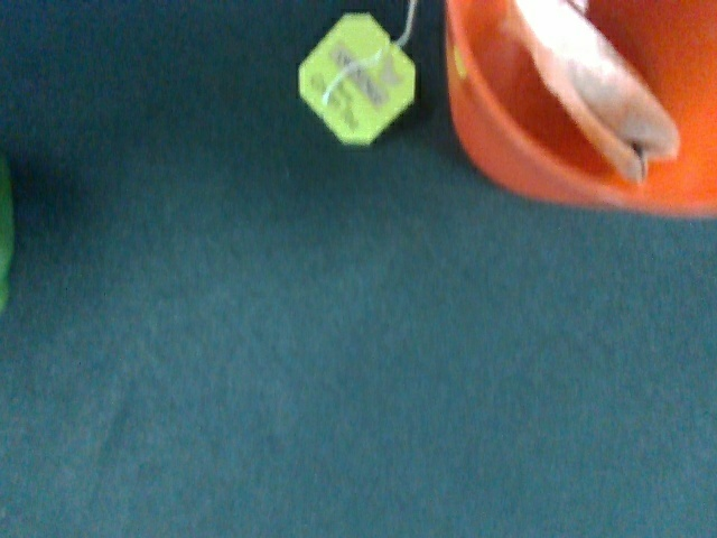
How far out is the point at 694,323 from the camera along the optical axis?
0.19 metres

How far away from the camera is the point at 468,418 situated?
19.2cm

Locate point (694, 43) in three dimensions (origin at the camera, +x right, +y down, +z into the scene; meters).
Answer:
(0.080, -0.054, 0.164)

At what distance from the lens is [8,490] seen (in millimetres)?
196

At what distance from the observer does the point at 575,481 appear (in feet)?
0.63

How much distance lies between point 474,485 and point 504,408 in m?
0.02

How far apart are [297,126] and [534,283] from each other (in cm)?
8.0

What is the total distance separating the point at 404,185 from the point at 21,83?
0.367 feet

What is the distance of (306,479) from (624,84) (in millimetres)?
131

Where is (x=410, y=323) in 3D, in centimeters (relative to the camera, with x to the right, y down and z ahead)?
(1.4, 1.5, 19.2)

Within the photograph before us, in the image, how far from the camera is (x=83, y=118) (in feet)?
0.64

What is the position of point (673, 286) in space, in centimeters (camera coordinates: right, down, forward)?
(8.7, 0.4, 18.9)

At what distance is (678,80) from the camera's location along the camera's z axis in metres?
0.17

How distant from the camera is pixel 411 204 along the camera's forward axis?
0.19 m

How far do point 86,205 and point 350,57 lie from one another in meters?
0.09

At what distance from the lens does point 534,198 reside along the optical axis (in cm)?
19.0

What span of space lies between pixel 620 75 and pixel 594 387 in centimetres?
8.5

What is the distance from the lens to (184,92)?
0.631ft
